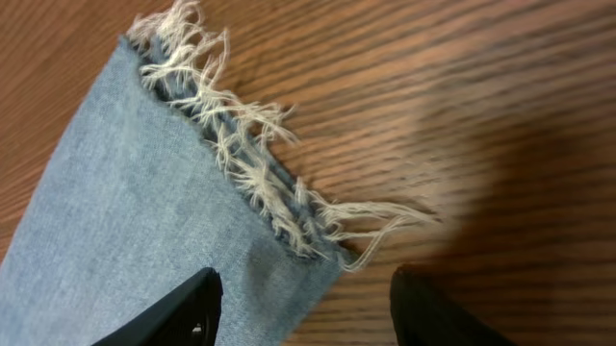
how far left-right is the denim at (140,216) relative to the hand Left 79 mm.
Along the gripper's forward direction, how far do the fingertips have left to the denim at (140,216)? 54 mm.
